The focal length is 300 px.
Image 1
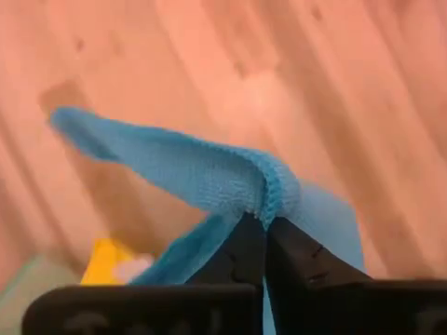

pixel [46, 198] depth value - 277 mm
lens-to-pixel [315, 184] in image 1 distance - 299 mm
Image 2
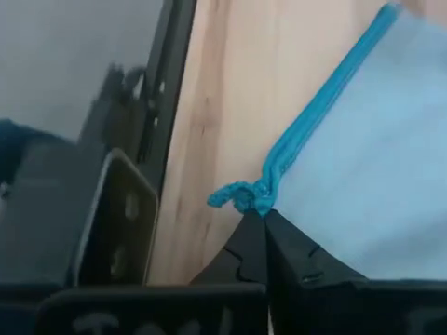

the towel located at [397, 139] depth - 143 mm
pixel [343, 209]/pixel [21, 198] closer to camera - pixel [21, 198]
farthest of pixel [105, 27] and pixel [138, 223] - pixel [105, 27]
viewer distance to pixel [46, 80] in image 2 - 172 mm
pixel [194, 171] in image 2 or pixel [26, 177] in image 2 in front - pixel [26, 177] in image 2
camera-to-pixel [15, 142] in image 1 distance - 276 mm
